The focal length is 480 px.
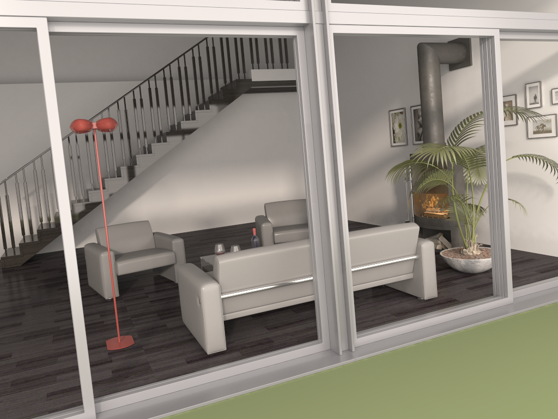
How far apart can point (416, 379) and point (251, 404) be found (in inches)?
38.7

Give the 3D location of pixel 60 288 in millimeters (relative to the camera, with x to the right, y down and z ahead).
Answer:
(-2680, 1193, 5914)

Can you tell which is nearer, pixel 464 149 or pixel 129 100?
pixel 464 149

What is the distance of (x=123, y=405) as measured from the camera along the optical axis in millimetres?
2824

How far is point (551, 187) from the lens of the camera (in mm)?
5289

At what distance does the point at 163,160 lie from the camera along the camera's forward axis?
9.44m

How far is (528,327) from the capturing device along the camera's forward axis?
3.49 meters

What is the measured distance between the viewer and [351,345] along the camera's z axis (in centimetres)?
329

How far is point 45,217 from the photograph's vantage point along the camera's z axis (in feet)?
28.3

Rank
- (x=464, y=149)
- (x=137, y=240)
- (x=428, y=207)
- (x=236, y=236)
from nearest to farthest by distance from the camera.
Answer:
(x=464, y=149), (x=137, y=240), (x=428, y=207), (x=236, y=236)

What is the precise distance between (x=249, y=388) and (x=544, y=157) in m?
3.74

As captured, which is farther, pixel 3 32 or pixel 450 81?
pixel 3 32

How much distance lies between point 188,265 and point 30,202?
5.82 m

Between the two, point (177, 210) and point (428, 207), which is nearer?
point (428, 207)

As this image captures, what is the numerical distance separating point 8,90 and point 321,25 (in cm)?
720

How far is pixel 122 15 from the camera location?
266 cm

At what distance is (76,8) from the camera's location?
8.42ft

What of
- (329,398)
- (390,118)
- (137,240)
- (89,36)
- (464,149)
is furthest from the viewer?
(89,36)

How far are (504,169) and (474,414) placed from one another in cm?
207

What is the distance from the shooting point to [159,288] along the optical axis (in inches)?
216

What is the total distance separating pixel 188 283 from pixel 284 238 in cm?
257

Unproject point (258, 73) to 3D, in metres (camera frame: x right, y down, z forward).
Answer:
(-0.39, -2.21, 9.08)

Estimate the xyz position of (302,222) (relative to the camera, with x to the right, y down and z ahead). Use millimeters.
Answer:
(336, 446, 6844)
